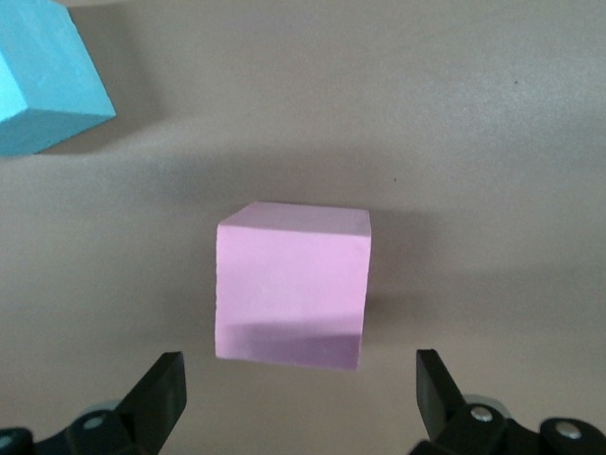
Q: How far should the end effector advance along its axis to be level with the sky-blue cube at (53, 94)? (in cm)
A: roughly 2.3 centimetres
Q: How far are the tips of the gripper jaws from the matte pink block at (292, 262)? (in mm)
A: roughly 41 millimetres
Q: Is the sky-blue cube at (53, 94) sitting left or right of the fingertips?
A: left
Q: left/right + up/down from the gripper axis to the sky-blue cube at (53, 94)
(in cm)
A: 11.1 centimetres left / 11.0 centimetres up
